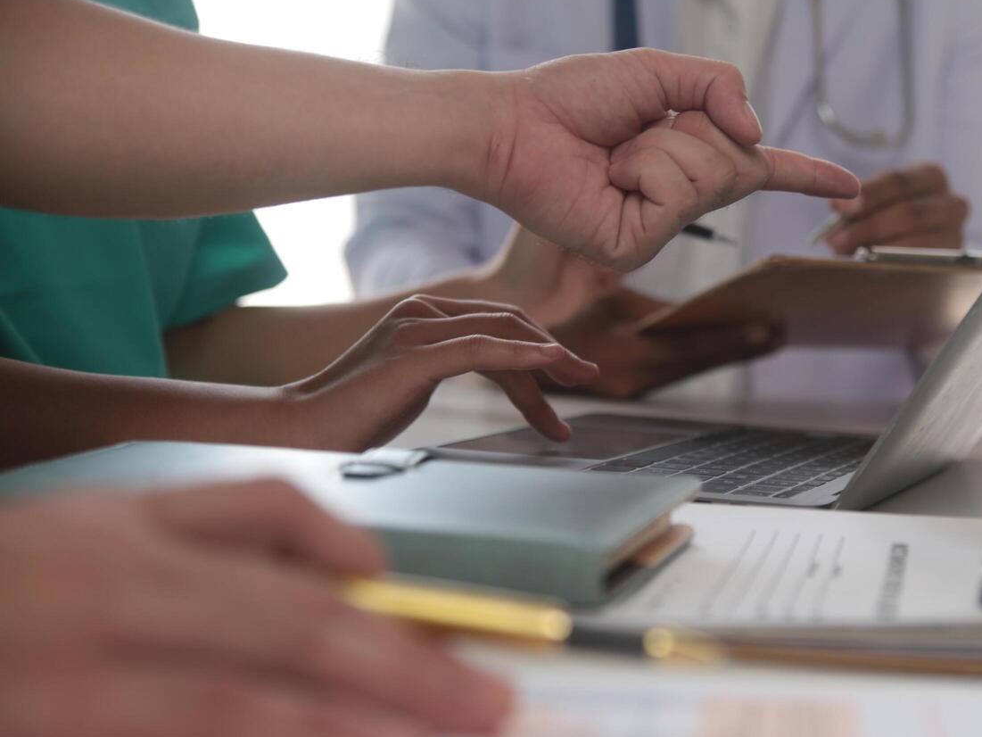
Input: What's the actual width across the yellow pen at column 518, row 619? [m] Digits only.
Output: 0.012
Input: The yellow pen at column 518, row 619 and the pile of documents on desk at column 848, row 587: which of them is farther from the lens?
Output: pile of documents on desk
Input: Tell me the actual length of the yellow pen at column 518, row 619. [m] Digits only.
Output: 0.120
